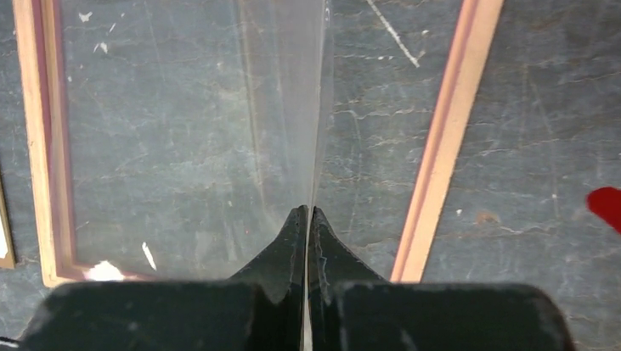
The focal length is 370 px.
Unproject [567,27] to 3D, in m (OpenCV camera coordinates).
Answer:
(0.175, -0.101, 0.246)

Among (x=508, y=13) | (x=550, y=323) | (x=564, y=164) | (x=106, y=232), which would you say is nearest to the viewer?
(x=550, y=323)

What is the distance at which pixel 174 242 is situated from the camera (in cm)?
33.6

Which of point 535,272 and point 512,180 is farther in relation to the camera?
point 535,272

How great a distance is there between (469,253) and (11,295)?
45.4cm

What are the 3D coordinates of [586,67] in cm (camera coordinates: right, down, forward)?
(19.3, -7.6, 25.3)

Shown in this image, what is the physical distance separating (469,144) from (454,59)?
0.064 meters

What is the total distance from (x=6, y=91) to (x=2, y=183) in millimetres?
88

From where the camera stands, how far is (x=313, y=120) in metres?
0.286

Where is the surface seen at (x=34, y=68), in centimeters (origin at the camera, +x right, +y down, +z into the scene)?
(-22.0, -8.6, 29.0)

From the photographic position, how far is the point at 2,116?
12.38 inches

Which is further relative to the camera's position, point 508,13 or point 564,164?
point 564,164

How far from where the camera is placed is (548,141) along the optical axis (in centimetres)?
27.2

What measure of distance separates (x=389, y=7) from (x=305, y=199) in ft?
0.523

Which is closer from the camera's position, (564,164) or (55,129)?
(564,164)

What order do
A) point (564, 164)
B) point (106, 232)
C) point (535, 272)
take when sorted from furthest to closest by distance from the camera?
point (106, 232) → point (535, 272) → point (564, 164)

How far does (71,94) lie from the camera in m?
0.301

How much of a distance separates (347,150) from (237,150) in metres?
0.089

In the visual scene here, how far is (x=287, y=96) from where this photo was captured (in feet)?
0.926

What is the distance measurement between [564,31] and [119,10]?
320mm

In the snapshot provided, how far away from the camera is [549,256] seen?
301 mm

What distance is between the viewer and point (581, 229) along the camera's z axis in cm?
29.1

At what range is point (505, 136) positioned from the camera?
0.274m
